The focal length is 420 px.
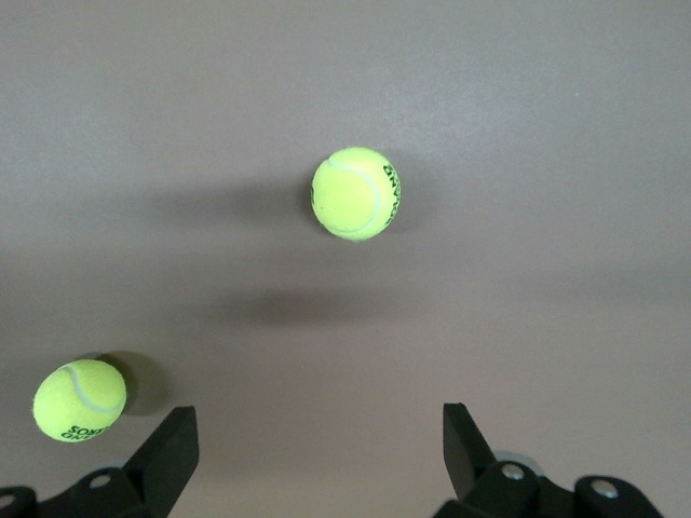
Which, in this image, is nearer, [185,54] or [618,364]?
[185,54]

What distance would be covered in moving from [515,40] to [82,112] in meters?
0.34

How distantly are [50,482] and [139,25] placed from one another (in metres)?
0.45

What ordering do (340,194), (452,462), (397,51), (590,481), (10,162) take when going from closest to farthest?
(590,481) < (452,462) < (340,194) < (397,51) < (10,162)

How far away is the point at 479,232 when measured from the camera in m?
0.35

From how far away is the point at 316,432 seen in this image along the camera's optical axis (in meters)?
0.40

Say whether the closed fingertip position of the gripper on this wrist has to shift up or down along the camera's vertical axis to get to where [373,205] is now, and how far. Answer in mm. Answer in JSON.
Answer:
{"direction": "up", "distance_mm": 98}

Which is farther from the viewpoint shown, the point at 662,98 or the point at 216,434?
the point at 216,434

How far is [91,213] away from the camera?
0.35 metres

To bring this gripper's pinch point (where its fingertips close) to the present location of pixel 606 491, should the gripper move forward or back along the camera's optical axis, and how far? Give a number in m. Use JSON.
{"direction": "back", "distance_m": 0.070}

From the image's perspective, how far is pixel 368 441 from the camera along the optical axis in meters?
0.40

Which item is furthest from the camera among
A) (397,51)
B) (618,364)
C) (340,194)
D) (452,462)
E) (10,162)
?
(618,364)

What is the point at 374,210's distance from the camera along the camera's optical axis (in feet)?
0.96

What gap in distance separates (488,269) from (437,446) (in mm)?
182

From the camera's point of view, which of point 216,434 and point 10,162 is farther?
point 216,434

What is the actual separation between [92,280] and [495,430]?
1.302 feet

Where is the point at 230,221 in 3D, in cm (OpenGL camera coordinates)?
(-9.9, 3.3, -35.3)

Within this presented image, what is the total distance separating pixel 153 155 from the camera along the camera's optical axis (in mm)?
341

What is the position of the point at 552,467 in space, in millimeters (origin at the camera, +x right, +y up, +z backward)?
(201, -204, -407)

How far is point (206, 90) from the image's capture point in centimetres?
32.8

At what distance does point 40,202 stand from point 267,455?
1.013 ft

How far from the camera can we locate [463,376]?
15.14 inches

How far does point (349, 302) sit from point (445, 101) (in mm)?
183

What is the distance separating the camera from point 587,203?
34.3 cm

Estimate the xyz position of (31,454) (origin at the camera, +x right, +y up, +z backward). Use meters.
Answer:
(-0.317, -0.195, -0.416)

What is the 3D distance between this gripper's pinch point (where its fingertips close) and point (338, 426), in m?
0.26

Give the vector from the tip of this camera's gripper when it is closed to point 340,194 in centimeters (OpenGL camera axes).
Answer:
(0.6, 10.5, -12.6)
